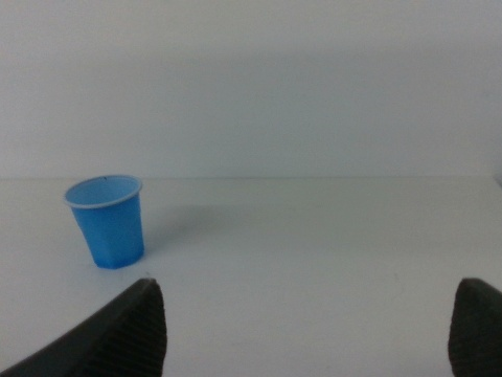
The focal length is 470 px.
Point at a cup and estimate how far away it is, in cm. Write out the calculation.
Location: (107, 221)
Edge pixels: (96, 177), (136, 261)
Apparent size = √((136 - 96)² + (261 - 177)²) = 93 px
Real size ≈ 9.5 cm
Distance = focal length × real size / apparent size = 470 × 9.5 / 93 = 48.0 cm
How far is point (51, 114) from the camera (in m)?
0.646
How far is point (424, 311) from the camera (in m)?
0.392
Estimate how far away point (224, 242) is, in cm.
51.0
